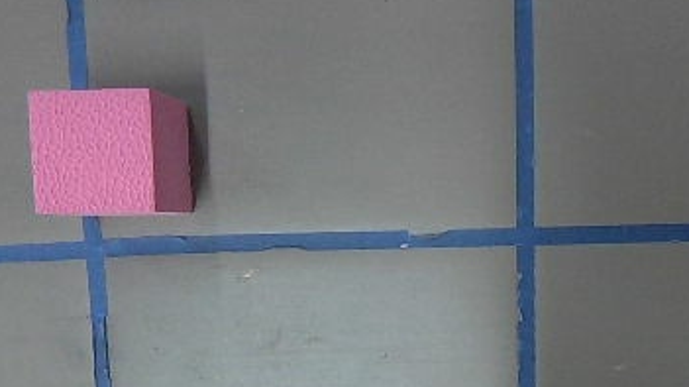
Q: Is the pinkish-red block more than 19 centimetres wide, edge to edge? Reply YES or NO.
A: NO.
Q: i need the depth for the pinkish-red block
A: 44.3 centimetres.
